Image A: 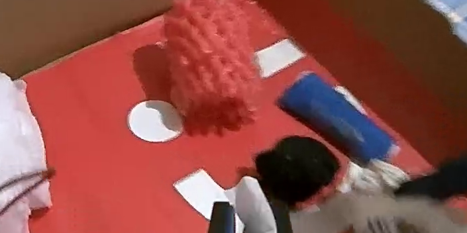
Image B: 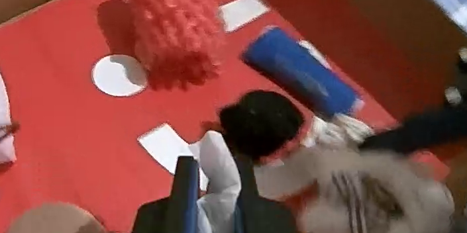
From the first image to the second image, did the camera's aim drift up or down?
down

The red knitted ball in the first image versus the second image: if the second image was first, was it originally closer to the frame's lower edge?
no

